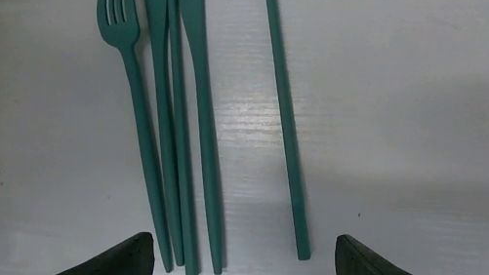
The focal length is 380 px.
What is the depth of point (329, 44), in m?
0.193
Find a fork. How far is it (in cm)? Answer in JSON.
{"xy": [117, 17], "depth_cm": 20.3}
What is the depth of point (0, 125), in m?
0.242
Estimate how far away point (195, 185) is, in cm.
22.1
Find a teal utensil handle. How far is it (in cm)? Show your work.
Position in the image: (149, 160)
Endpoints: (129, 50), (170, 270)
Apparent size = sqrt((170 - 129)**2 + (270 - 50)**2) = 224 px
True size ~ 12.8 cm
Depth = focal length * true size / apparent size = 380 * 12.8 / 224 = 21.7 cm
